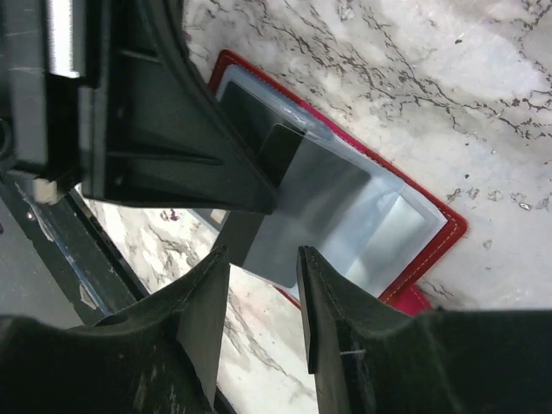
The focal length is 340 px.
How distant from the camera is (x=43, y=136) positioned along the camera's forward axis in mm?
120

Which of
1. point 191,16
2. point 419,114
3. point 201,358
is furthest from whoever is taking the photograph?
point 191,16

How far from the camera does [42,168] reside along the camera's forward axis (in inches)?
4.87

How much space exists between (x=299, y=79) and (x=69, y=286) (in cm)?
38.3

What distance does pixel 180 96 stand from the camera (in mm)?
140

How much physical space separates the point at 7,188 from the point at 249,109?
42.0cm

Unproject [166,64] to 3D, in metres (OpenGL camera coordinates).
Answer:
(-0.041, 0.053, -0.127)

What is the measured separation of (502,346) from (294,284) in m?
0.171

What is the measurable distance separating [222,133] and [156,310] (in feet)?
0.295

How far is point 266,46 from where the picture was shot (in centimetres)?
18.4

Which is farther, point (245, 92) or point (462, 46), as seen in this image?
point (245, 92)

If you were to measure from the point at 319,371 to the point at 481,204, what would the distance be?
0.344ft

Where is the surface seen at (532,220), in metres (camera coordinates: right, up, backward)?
(0.105, -0.006, -0.136)

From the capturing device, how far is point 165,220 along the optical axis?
271 millimetres

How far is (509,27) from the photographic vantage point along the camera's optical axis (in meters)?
0.126

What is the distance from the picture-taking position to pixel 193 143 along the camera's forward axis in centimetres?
15.1

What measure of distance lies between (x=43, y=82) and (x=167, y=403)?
0.107 m

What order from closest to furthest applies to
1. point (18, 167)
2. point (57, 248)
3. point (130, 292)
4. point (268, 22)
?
point (18, 167) < point (268, 22) < point (130, 292) < point (57, 248)

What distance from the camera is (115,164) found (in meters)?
0.142

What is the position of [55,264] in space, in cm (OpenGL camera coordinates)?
(-26.8, -7.0, -41.2)

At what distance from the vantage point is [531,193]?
134 mm

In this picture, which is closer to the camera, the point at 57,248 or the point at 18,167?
the point at 18,167

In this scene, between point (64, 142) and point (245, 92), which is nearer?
point (64, 142)
